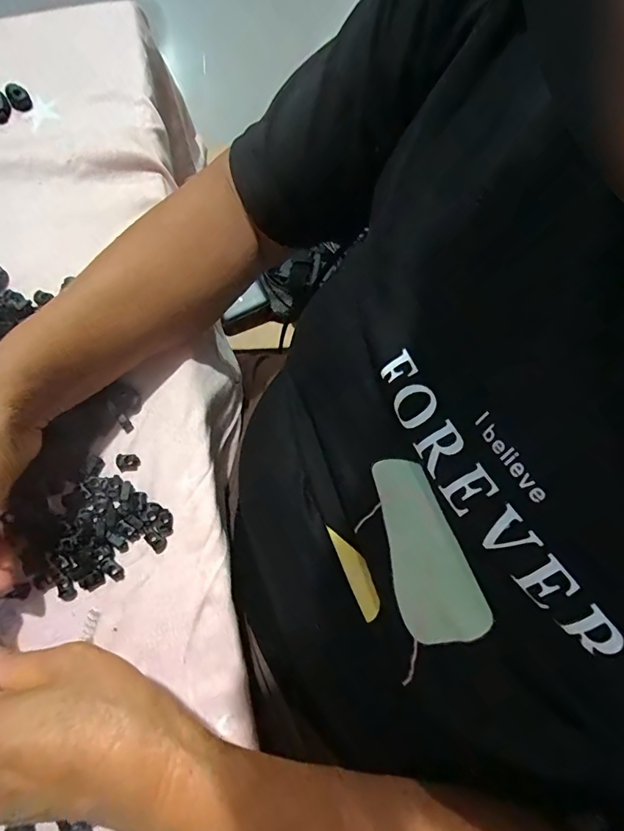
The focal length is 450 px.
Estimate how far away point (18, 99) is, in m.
0.393
